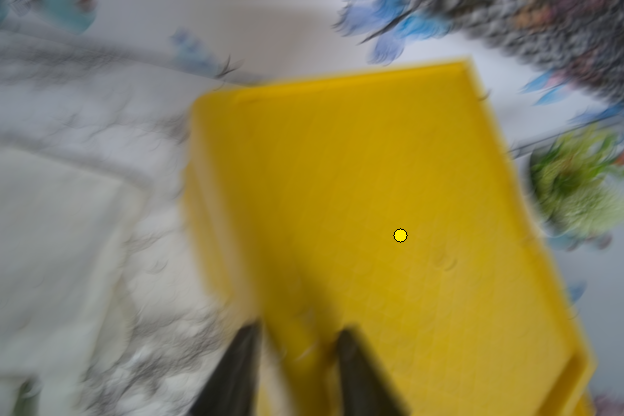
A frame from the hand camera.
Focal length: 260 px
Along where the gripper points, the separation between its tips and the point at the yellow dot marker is 3.9cm.
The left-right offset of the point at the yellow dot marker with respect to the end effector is 5.1cm right.
